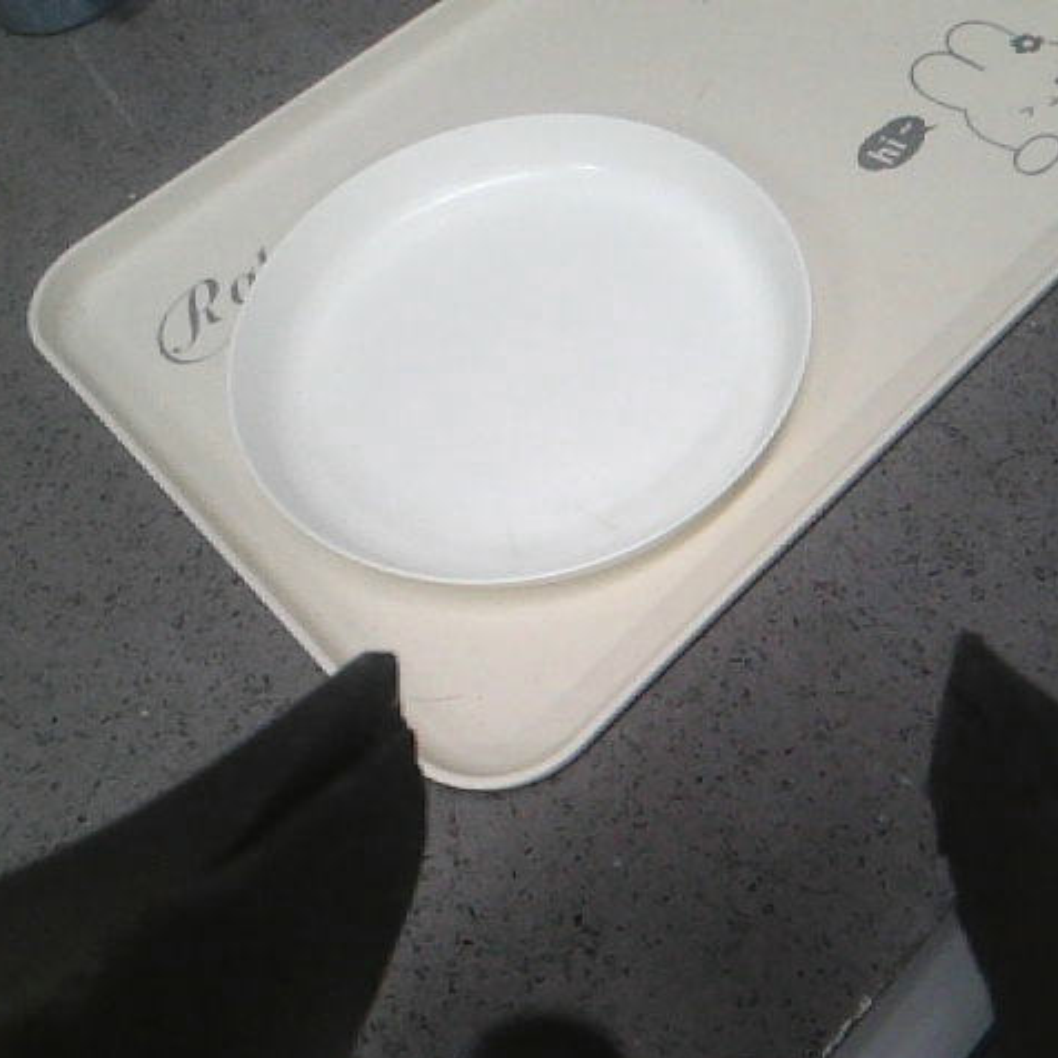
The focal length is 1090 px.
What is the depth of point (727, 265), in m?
0.372
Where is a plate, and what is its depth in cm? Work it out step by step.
Location: (518, 350)
Opposite edges: (232, 350), (807, 350)
Size in pixels = 807 − 232 = 575 px
Physical size ≈ 18.6 cm
Distance = focal length × physical size ÷ size in pixels = 1090 × 18.6 ÷ 575 = 35.3 cm
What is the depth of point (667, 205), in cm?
38.8
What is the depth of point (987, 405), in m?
0.337
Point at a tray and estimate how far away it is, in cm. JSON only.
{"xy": [947, 150], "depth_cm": 39.2}
